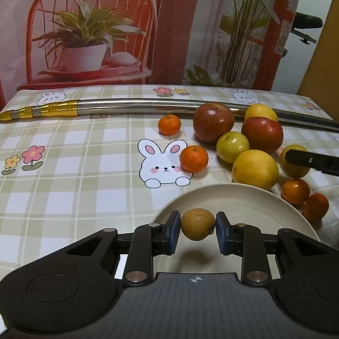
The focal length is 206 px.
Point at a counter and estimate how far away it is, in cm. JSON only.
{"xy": [63, 179], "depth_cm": 22.4}
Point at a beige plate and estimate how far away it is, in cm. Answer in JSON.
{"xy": [244, 201], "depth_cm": 23.8}
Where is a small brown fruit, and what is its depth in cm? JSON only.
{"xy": [197, 228], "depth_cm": 14.0}
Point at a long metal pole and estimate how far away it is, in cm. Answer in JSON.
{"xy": [151, 106], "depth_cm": 34.1}
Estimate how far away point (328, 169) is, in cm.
17.7
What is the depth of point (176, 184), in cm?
25.7
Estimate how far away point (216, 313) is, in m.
0.04
